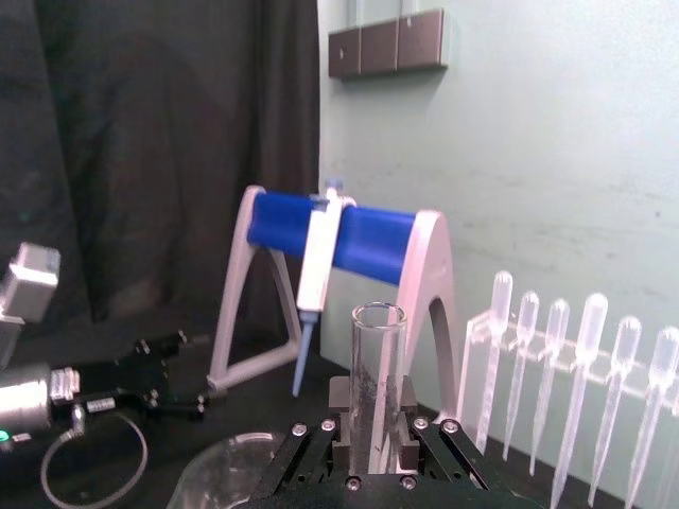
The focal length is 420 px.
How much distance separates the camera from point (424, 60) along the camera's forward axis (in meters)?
0.74

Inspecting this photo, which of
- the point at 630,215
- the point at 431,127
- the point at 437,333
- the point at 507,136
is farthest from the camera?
the point at 431,127

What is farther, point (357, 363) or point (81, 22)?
point (81, 22)

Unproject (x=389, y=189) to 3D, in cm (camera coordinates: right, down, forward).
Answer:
(10.8, -13.9, 88.2)

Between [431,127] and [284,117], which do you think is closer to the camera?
[431,127]

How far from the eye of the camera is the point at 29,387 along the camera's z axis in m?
0.35

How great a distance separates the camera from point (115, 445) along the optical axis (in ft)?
1.54

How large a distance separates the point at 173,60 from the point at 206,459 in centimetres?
71.2

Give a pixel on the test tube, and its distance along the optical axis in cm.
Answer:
(377, 371), 13.2 cm

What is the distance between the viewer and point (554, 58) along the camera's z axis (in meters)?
0.64

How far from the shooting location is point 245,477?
319mm

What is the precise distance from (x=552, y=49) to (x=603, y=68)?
0.08m

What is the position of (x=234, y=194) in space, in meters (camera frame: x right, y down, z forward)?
(-0.220, -0.129, 0.887)

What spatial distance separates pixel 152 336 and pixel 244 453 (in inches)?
19.13

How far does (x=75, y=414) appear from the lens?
0.36m

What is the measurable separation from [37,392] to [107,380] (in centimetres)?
5.4

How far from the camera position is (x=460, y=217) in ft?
2.59

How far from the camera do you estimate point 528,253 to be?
2.364ft
